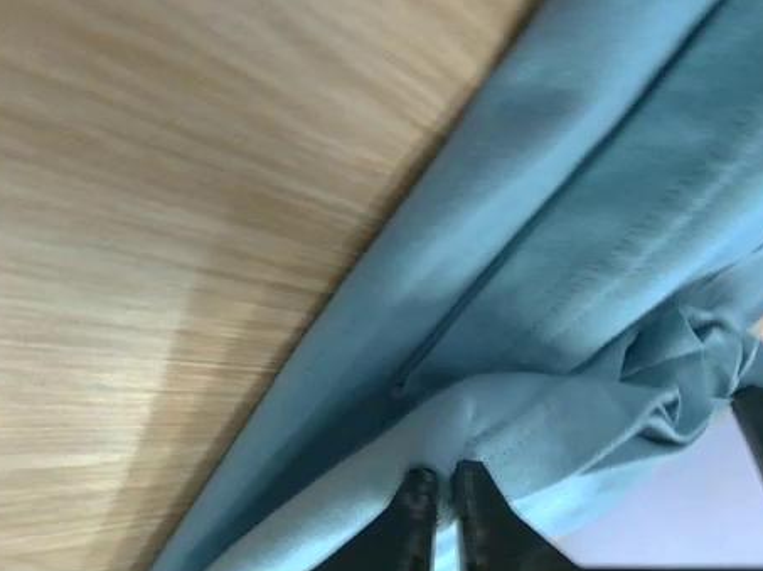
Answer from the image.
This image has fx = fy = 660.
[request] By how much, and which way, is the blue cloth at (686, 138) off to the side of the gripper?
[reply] Roughly 1.9 inches right for the blue cloth at (686, 138).
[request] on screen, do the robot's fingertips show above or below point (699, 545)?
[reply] In the picture, the robot's fingertips are above point (699, 545).
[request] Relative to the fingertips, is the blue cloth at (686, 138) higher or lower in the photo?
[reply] The blue cloth at (686, 138) is higher in the photo.
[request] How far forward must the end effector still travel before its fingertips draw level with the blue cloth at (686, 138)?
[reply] That'd be 1.6 inches.
